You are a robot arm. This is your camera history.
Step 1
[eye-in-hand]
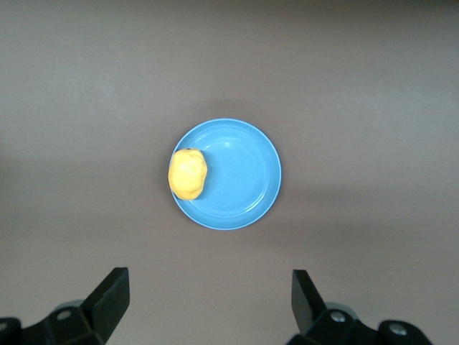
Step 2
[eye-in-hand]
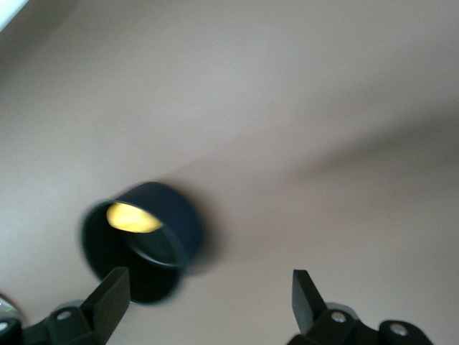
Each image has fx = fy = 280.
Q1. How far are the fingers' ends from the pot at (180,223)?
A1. Close to 22.2 cm.

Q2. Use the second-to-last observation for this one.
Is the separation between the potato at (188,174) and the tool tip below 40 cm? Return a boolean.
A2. True

